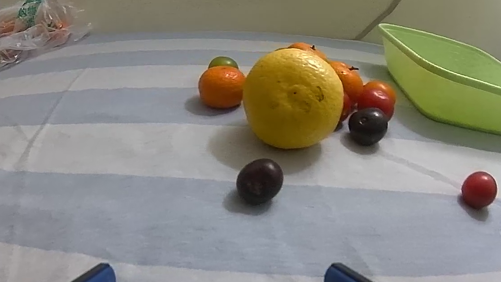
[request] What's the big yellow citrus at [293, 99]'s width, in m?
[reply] 0.062 m
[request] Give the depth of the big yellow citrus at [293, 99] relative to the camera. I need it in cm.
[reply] 18.8 cm
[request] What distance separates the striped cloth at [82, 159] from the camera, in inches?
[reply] 8.4 in
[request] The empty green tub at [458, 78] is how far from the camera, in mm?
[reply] 212 mm
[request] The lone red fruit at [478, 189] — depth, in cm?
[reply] 17.1 cm
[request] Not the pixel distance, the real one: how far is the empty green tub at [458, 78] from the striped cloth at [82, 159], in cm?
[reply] 29.5 cm
